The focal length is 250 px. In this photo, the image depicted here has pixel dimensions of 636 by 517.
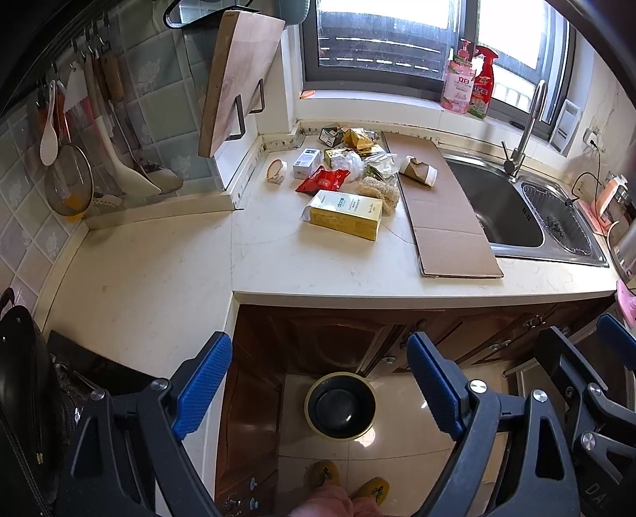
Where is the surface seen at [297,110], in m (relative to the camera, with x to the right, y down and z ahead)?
(-0.060, -0.467, 0.614)

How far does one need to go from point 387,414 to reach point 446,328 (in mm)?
606

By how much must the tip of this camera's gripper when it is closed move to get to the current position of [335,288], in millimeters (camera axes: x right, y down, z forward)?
(26, -7, 219)

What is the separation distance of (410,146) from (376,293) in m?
0.49

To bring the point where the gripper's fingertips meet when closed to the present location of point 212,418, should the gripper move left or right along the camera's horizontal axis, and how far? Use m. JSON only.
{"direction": "left", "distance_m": 0.136}

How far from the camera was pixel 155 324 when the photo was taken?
1.050 ft

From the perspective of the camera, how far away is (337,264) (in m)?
0.37

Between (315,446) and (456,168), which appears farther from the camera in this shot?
(315,446)

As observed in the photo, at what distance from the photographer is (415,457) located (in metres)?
0.74

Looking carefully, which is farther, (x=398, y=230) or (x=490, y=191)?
(x=490, y=191)

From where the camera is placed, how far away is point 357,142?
50.2cm

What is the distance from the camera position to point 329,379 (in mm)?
763

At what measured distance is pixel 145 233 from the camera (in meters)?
0.44

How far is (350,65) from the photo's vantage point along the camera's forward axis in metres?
0.61

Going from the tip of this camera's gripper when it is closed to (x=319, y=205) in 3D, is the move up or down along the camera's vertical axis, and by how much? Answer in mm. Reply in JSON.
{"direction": "up", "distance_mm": 139}

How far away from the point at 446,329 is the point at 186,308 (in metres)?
0.53

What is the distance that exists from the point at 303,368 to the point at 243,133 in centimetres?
75.5

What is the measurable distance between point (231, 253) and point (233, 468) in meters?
0.41

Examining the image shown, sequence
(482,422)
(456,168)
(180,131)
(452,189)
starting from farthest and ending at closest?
1. (456,168)
2. (452,189)
3. (180,131)
4. (482,422)

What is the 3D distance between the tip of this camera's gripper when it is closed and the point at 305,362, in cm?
66.6

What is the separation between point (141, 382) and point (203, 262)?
22.6 centimetres

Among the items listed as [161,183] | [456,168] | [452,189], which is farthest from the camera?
[456,168]

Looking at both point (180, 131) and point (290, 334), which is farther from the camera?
point (290, 334)

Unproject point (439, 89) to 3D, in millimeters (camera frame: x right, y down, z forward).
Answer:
(426, -629, 606)

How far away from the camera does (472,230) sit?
40.3 centimetres

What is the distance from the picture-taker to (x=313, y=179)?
45.7cm

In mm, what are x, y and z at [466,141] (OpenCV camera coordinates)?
(490, -421, 618)
